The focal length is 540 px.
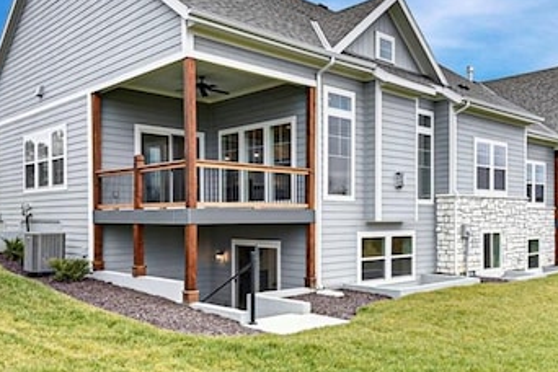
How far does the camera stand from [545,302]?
10127 mm

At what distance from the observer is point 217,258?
13797 millimetres

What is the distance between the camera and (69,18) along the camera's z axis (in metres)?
14.2

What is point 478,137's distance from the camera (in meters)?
15.8

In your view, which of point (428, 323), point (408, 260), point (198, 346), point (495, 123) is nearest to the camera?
point (198, 346)

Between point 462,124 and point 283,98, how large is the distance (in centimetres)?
577

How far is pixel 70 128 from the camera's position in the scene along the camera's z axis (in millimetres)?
13722

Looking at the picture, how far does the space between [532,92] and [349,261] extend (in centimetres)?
1644

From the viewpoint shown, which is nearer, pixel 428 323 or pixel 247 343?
pixel 247 343

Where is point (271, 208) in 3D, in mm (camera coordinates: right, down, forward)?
(-129, 472, 11132)

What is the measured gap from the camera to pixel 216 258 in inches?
545

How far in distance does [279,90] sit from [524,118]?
904 centimetres

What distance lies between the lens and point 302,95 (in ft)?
40.4

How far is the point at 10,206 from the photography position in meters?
16.5

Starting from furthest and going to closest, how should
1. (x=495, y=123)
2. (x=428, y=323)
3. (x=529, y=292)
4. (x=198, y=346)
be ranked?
(x=495, y=123), (x=529, y=292), (x=428, y=323), (x=198, y=346)

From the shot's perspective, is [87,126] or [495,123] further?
[495,123]

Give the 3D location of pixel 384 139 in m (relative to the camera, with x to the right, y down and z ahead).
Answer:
(2.57, -1.11, 12.97)

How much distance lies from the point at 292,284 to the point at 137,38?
612 centimetres

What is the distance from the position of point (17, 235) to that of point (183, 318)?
8184 millimetres

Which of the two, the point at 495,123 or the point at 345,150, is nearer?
the point at 345,150

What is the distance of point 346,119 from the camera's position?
12.5 m

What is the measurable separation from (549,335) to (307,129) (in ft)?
21.7

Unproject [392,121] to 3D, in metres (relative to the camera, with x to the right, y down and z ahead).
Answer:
(2.82, -1.57, 13.24)
